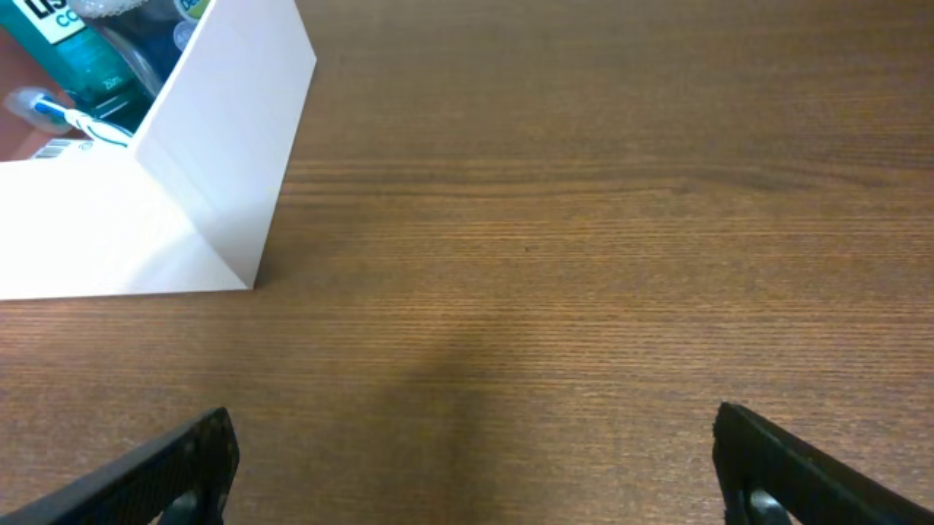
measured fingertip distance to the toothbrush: 332 millimetres
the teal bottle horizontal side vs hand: left
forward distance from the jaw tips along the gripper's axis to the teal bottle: 195 millimetres
